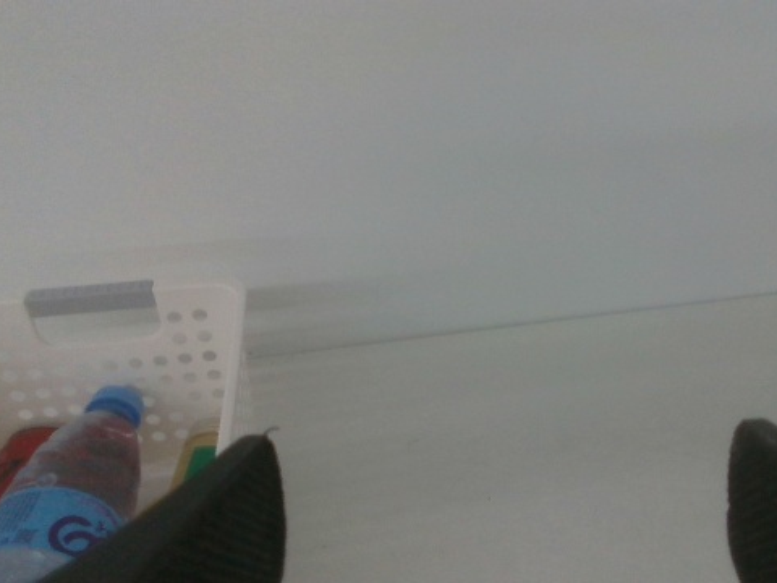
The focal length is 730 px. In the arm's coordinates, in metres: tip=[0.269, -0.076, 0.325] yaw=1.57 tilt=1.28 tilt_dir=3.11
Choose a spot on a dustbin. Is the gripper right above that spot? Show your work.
Dustbin: pixel (193, 350)
Spot straight below the gripper: below the picture
Gap right in the picture ≈ -0.176 m
Gap up in the picture ≈ 0.286 m
Picture right, in the arm's axes = (cos(yaw), sin(yaw)) = (cos(1.57), sin(1.57)) = (0.001, 1.000)
Picture up, in the arm's axes = (-sin(yaw), cos(yaw)) = (-1.000, 0.001)
Move = gap right × picture right + gap up × picture up = -0.176 × (0.001, 1.000) + 0.286 × (-1.000, 0.001) = (-0.286, -0.176) m
Target = tip + move = (0.269, -0.076) + (-0.286, -0.176) = (-0.017, -0.252) m
Distance to move = √((-0.286)² + (-0.176)²) = 0.336 m
Lined up (within 0.02 m)? 0.336 ≥ 0.02, so no
